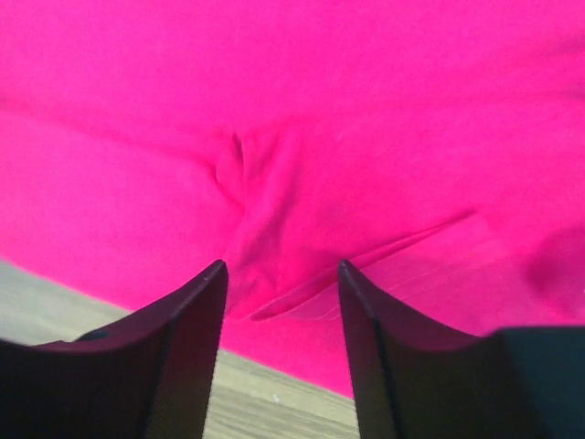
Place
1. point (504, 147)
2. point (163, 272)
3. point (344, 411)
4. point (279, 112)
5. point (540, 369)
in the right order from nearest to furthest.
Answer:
point (540, 369) < point (504, 147) < point (279, 112) < point (344, 411) < point (163, 272)

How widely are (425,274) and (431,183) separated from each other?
4.8 centimetres

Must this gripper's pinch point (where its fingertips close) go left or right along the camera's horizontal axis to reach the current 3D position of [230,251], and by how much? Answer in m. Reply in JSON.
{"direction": "left", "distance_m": 0.032}

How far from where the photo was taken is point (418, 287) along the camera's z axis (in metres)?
0.19

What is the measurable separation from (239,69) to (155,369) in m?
0.17

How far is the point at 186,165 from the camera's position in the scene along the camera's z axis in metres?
0.22

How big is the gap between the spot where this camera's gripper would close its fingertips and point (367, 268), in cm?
6.6

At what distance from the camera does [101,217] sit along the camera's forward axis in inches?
9.86

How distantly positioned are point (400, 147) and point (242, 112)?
0.09 m

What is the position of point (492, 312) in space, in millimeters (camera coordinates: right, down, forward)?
(100, 46, 181)

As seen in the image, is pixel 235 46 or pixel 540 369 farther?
pixel 235 46

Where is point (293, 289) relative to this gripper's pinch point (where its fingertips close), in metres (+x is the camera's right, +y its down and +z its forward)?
(0.005, 0.020, 0.059)

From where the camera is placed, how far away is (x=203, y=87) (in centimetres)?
20.7

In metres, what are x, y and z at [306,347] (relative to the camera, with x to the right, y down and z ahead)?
(0.007, 0.076, 0.216)

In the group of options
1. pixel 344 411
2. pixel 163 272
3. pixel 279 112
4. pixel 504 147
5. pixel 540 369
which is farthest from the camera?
pixel 163 272

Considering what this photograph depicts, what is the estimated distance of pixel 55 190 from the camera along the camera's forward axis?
0.26 meters

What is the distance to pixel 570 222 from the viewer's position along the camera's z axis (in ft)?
0.53

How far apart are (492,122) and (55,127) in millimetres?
273

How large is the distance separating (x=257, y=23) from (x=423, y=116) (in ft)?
0.33

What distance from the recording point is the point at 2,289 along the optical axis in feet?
0.97

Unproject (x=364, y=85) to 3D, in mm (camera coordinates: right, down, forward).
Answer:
(35, -68, 179)

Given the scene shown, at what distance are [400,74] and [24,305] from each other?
0.33 meters

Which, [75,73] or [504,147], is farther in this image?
[75,73]

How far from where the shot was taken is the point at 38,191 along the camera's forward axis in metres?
0.26

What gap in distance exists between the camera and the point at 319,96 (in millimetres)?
187

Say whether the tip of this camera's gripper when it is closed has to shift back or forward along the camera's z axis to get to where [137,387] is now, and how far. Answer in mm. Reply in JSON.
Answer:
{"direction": "back", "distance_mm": 82}

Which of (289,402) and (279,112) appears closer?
(279,112)
